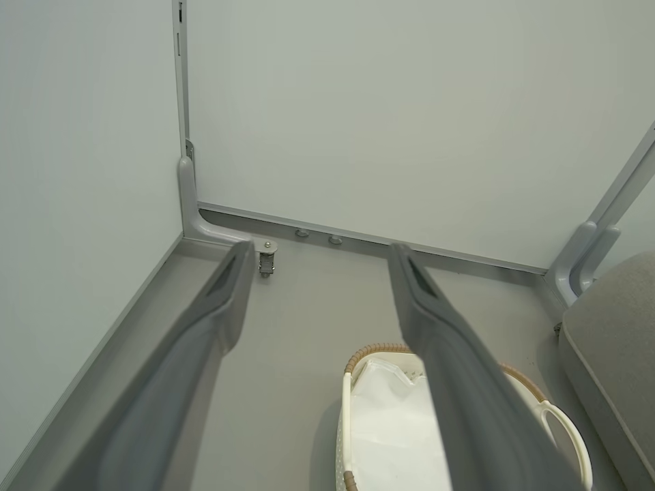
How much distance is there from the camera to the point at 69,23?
321 mm

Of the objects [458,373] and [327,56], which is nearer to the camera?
[458,373]

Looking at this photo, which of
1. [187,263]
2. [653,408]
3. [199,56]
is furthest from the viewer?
[187,263]

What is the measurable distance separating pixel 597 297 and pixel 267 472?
0.645 metres

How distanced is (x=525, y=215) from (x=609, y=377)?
15.87 inches

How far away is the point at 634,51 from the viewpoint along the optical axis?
62.2cm

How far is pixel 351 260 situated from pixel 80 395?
0.658m

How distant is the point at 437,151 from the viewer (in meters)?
0.748

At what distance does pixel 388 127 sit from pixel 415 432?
0.588 metres

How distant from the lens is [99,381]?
519 millimetres

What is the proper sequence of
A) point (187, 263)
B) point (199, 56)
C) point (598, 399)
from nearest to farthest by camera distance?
point (598, 399) → point (199, 56) → point (187, 263)

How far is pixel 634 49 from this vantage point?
62.1 cm

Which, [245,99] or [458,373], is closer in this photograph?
[458,373]

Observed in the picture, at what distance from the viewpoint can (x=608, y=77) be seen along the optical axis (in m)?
0.650

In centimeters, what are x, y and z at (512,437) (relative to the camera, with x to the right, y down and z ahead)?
(3.6, 3.7, 6.3)

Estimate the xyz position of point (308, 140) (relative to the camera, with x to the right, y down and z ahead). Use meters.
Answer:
(-0.043, -0.237, 0.753)

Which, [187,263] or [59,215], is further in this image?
[187,263]

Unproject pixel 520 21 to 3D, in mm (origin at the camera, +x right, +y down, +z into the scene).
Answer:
(350, -406, 611)

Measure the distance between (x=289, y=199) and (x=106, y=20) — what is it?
20.14 inches

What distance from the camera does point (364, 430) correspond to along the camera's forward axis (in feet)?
1.558

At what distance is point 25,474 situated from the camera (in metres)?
0.388

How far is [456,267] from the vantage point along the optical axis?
3.189 feet

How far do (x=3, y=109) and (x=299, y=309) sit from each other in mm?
581
